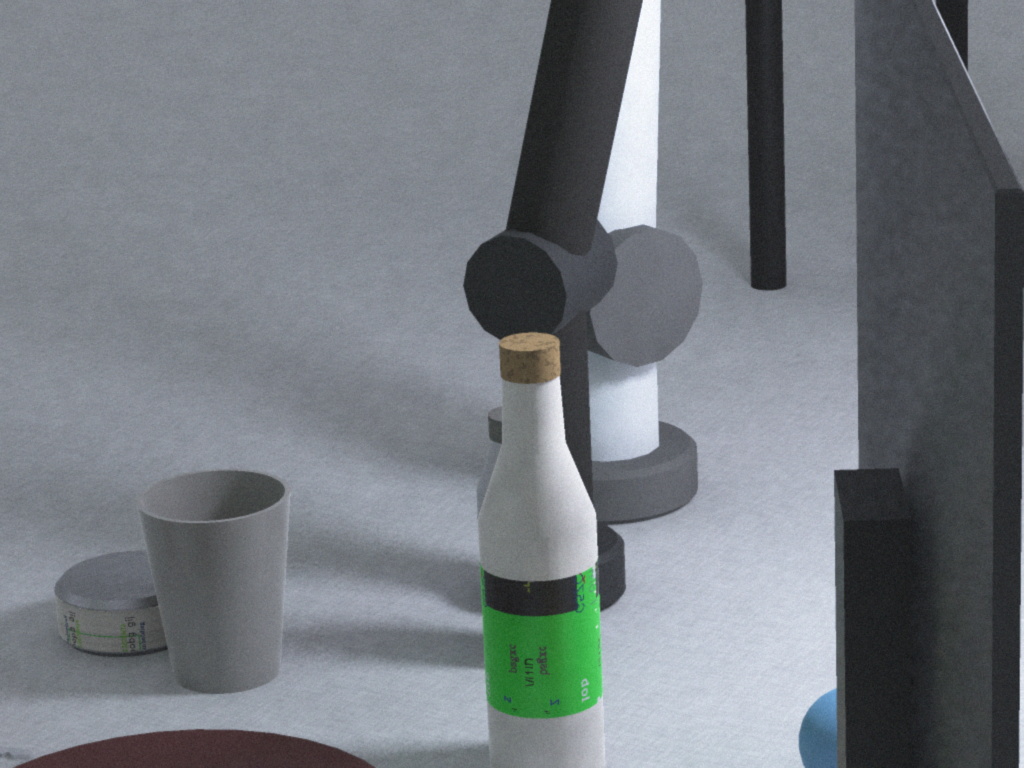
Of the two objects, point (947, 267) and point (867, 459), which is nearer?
point (947, 267)

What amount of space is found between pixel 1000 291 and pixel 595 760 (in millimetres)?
769

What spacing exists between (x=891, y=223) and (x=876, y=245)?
86 mm

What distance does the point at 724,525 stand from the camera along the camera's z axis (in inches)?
75.18

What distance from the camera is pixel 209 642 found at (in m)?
1.69

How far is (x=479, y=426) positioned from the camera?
2.11 meters

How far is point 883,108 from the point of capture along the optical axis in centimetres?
123.0

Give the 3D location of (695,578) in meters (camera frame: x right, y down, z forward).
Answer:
(0.109, 0.116, 1.829)

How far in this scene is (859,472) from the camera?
1.18 meters

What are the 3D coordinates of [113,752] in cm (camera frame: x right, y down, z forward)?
(-20.6, 19.1, 158.5)

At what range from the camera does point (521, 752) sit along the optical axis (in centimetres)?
156.4

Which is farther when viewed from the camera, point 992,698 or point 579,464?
point 579,464

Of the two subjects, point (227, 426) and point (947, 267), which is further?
point (227, 426)

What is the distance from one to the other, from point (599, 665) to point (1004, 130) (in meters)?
1.38

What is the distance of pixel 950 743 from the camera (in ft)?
3.34

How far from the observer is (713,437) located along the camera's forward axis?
2065 mm

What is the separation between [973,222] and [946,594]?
169 mm
